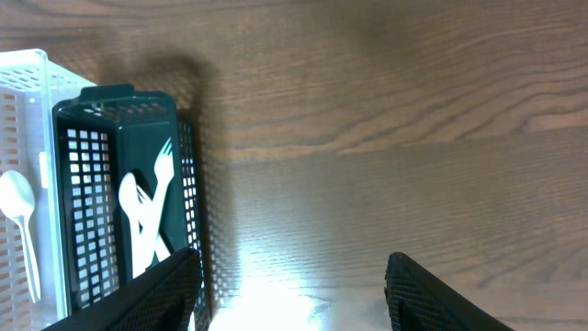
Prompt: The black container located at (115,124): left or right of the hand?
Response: Left

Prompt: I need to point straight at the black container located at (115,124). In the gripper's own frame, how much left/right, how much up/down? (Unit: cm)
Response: Left 21.5 cm; down 3.4 cm

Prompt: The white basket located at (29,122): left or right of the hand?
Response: Left

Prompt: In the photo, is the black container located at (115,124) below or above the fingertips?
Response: Above

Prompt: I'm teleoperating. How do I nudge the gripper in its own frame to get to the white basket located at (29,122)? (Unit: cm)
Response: Left 33.3 cm; down 3.6 cm; forward 28.7 cm

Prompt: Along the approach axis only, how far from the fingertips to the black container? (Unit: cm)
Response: 27.3 cm

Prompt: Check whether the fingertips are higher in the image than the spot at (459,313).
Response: Yes

